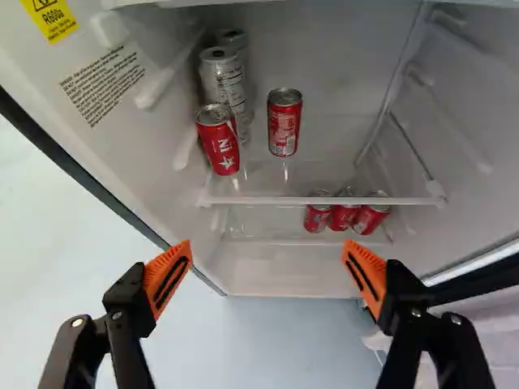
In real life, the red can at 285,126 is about 11.0 centimetres long.
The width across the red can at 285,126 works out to 5.3 centimetres.
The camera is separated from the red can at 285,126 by 31.4 centimetres.
